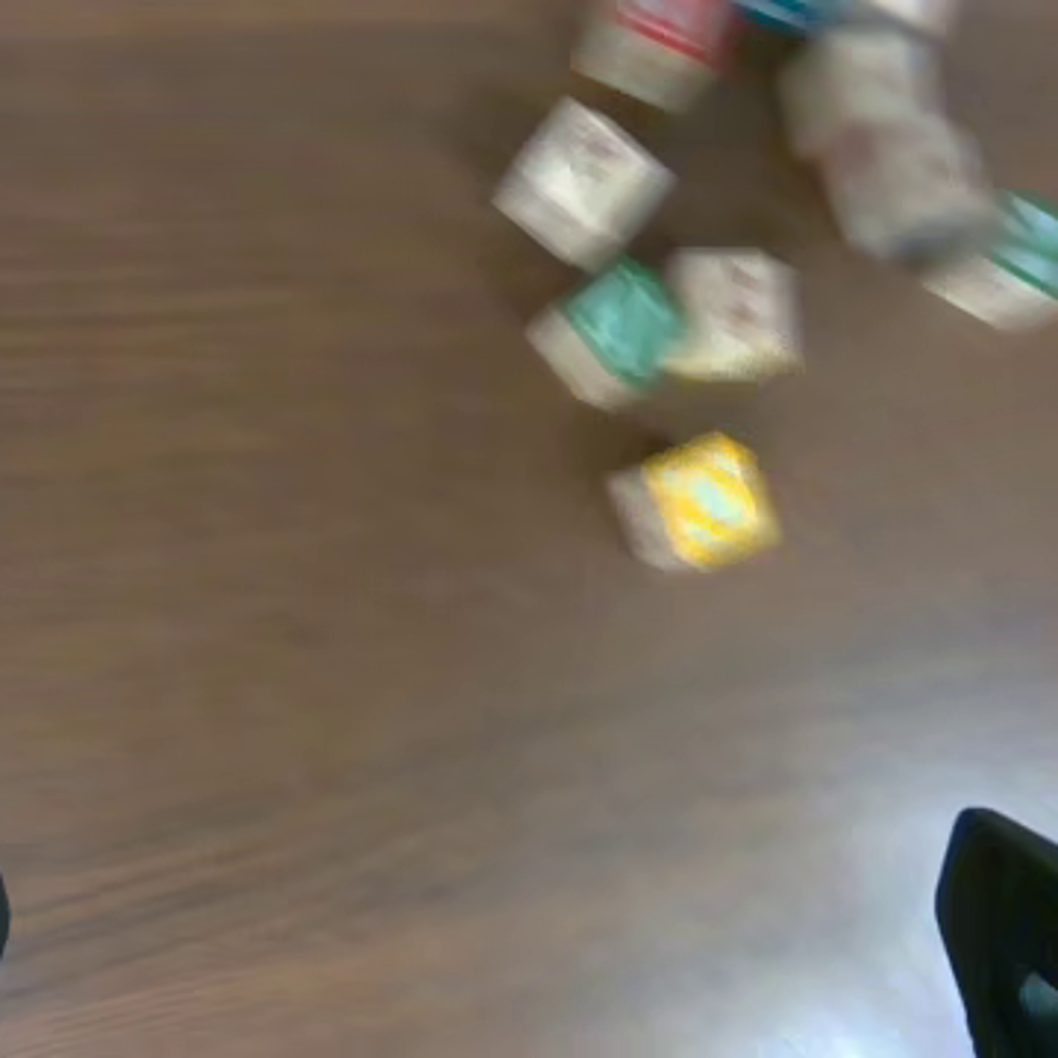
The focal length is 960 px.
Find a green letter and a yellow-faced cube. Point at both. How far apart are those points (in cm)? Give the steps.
Green letter: at (1018, 263), depth ≈ 31.8 cm
Yellow-faced cube: at (695, 504), depth ≈ 28.5 cm
Gap across the image ≈ 14.3 cm
Depth gap = 31.8 - 28.5 = 3.3 cm
Distance = √(gap across the image² + depth gap²) = √(14.3² + 3.3²) = 14.7 cm
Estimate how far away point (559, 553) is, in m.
0.306
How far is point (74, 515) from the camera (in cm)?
27.5
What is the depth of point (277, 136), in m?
0.296
